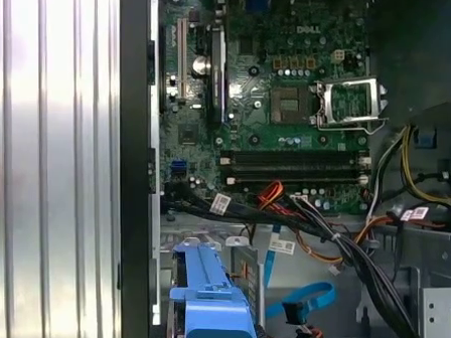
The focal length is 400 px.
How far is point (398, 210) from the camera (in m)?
0.436
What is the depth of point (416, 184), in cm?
44.1
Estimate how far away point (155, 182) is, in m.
0.277
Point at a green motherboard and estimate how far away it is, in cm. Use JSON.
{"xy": [267, 139], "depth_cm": 43.1}
